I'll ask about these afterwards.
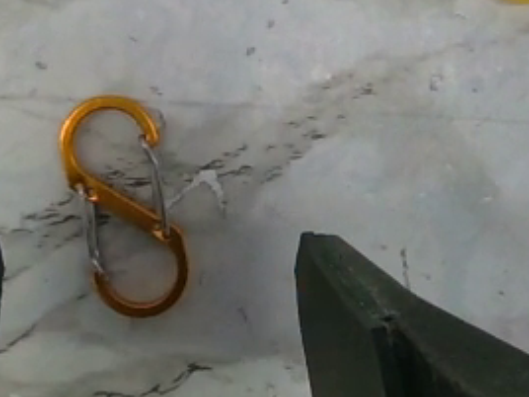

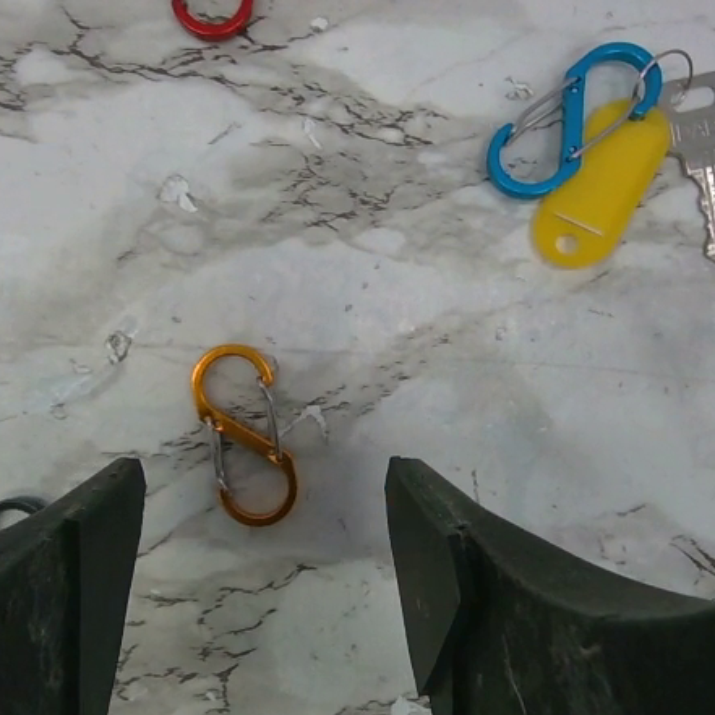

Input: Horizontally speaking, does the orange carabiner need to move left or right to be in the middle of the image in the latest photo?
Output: Right.
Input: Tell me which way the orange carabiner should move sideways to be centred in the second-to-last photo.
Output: Right.
